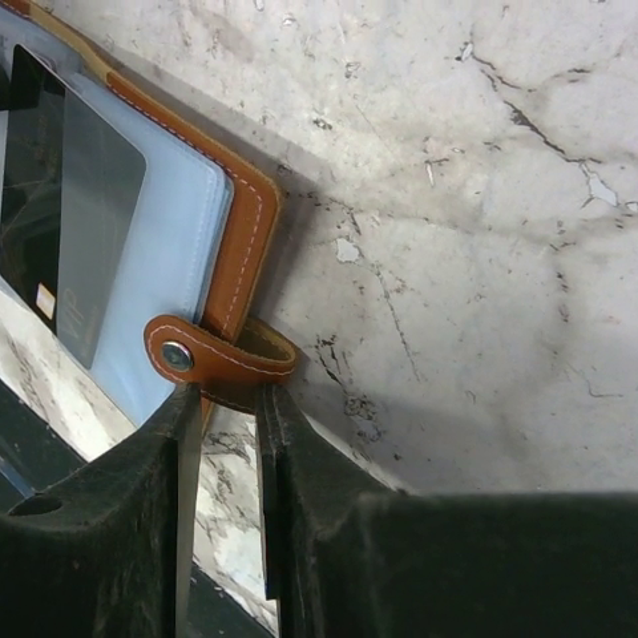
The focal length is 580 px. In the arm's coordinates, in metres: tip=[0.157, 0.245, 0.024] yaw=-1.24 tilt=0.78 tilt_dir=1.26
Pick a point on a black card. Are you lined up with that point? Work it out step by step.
Black card: pixel (75, 165)
Where the gripper would land if lowered vertically: (230, 393)
Gap right in the picture ≈ -0.053 m
Gap up in the picture ≈ 0.053 m
Picture right, in the arm's axes = (cos(yaw), sin(yaw)) = (cos(-1.24), sin(-1.24)) = (0.325, -0.946)
Picture up, in the arm's axes = (-sin(yaw), cos(yaw)) = (0.946, 0.325)
Move = gap right × picture right + gap up × picture up = -0.053 × (0.325, -0.946) + 0.053 × (0.946, 0.325) = (0.033, 0.067) m
Goal = tip + move = (0.157, 0.245) + (0.033, 0.067) = (0.190, 0.312) m
Distance to move = √(0.033² + 0.067²) = 0.075 m
Lined up (within 0.02 m)? 0.075 ≥ 0.02, so no
